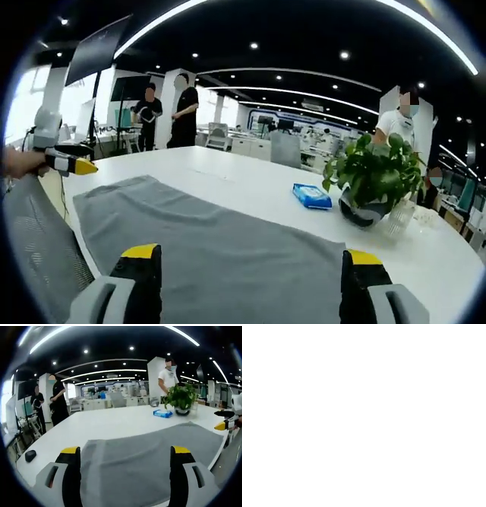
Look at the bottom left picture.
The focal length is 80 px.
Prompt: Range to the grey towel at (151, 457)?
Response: 9.3 inches

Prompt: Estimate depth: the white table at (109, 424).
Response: 22.8 inches

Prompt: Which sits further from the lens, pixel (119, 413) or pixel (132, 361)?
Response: pixel (132, 361)

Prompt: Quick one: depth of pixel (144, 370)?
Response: 189.4 inches

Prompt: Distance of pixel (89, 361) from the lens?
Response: 117.4 inches

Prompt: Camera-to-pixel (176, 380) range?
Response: 56.2 inches

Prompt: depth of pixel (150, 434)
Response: 15.6 inches

